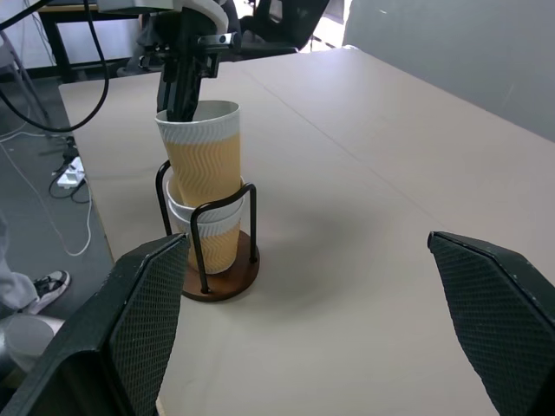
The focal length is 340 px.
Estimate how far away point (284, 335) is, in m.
0.320
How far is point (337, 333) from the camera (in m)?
0.324
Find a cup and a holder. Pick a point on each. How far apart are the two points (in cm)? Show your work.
Cup: at (203, 146), depth: about 26.0 cm
Holder: at (228, 283), depth: about 35.0 cm
Difference across the image: about 12.3 cm
Depth difference = 35.0 - 26.0 = 9.0 cm
Total distance = sqrt(difference across the image^2 + depth difference^2) = sqrt(12.3^2 + 9.0^2) = 15.2 cm
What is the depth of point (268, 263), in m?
0.381
